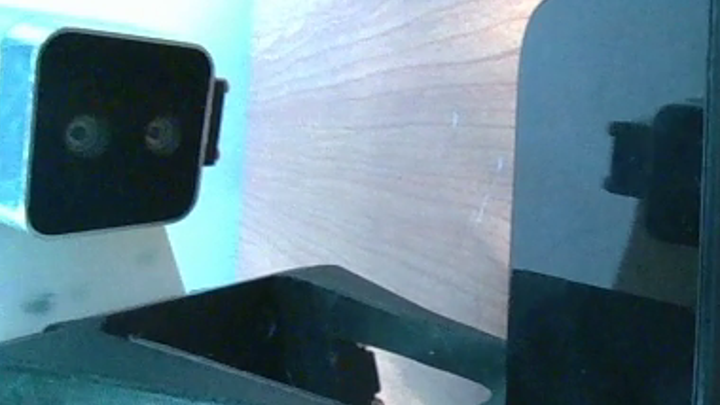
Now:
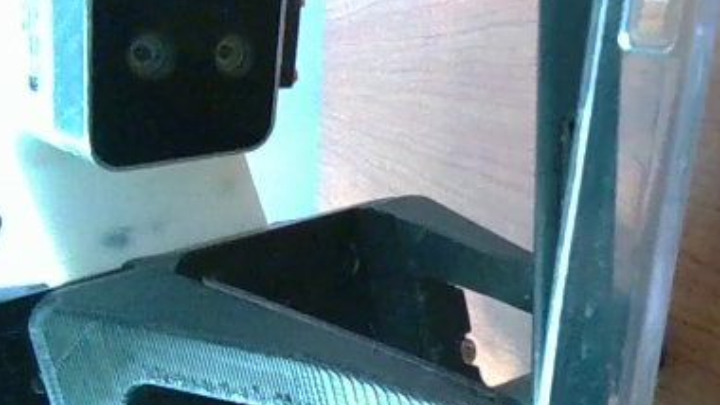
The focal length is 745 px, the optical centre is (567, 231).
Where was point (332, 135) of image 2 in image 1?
[254, 214]
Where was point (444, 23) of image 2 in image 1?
[365, 117]
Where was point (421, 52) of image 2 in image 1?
[343, 141]
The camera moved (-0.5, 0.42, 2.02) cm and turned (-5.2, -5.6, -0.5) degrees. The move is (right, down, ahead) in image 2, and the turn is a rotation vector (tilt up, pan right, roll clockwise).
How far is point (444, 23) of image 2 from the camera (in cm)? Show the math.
Match in image 1: (365, 117)
Lens distortion: small
Corrected for the turn = (365, 117) rotated by (5.2, 5.6, 0.5) degrees = (440, 48)
Disparity in y = 48 − 23 = 25 px
Pixels from centre = 48 − 231 = -183 px
Depth = (focal length × move down − pixels from centre × move ahead) ÷ disparity = (745 × 0.42 − (-183) × 2.02) ÷ 25 = (312.9 − (-369.66)) ÷ 25 = 682.56 ÷ 25 = 27.3 cm
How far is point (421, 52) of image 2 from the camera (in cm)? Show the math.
Match in image 1: (343, 141)
Lens distortion: small
Corrected for the turn = (343, 141) rotated by (5.2, 5.6, 0.5) degrees = (419, 73)
Disparity in y = 73 − 52 = 21 px
Pixels from centre = 73 − 231 = -158 px
Depth = (focal length × move down − pixels from centre × move ahead) ÷ disparity = (745 × 0.42 − (-158) × 2.02) ÷ 21 = (312.9 − (-319.16)) ÷ 21 = 632.06 ÷ 21 = 30.1 cm
